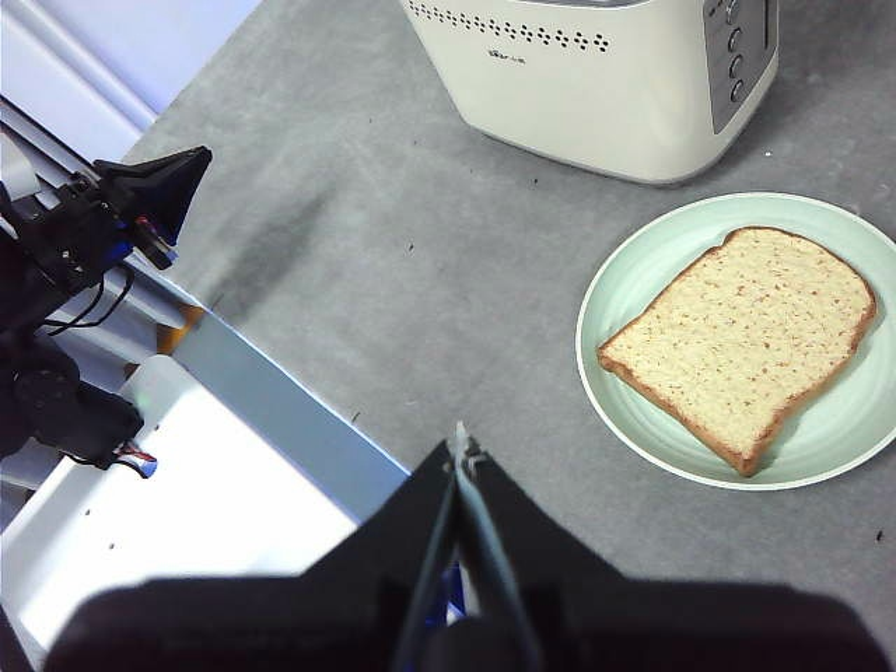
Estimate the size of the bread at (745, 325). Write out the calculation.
True size ≈ 14.1 cm
Opposite edges: (672, 415), (814, 244)
Size in the image = √((814 - 672)² + (415 - 244)²) = 222 px
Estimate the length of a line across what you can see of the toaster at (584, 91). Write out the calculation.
True size ≈ 23.7 cm
Opposite edges: (448, 91), (766, 91)
Size in the image = 766 - 448 = 318 px
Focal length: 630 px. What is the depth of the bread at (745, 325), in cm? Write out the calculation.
Depth = focal length · true size / size in the image = 630 · 14.1 / 222 = 40.0 cm
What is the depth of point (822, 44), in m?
0.476
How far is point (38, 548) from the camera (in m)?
0.555
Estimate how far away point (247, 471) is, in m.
0.511
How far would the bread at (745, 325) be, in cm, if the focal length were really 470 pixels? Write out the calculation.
Depth = focal length · true size / size in the image = 470 · 14.1 / 222 = 29.9 cm
